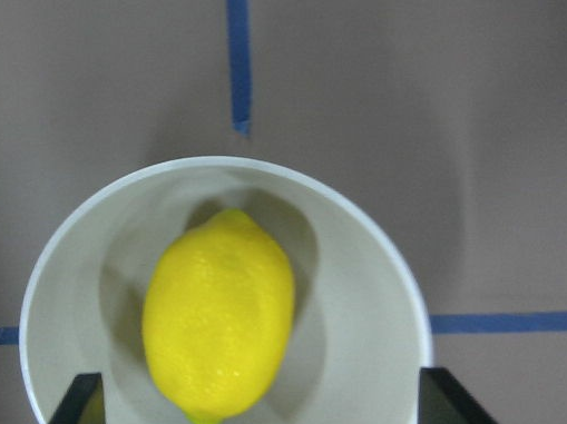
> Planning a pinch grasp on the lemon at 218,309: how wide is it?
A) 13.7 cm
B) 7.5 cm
B
